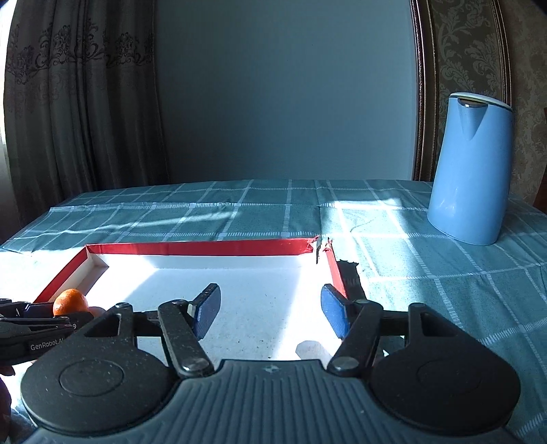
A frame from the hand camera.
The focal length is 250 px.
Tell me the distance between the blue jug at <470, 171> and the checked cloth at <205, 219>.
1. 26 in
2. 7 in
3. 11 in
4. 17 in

4. 17 in

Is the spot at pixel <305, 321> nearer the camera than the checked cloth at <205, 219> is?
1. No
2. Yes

2. Yes

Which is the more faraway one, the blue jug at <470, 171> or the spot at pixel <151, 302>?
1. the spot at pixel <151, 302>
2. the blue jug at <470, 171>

2. the blue jug at <470, 171>

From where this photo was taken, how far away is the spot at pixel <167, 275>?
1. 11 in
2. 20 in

1. 11 in

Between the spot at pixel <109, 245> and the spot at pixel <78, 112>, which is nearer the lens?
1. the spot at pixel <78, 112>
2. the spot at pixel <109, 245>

2. the spot at pixel <109, 245>

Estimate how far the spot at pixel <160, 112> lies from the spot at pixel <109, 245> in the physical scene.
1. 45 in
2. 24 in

1. 45 in

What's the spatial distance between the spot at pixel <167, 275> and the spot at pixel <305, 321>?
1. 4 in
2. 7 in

2. 7 in

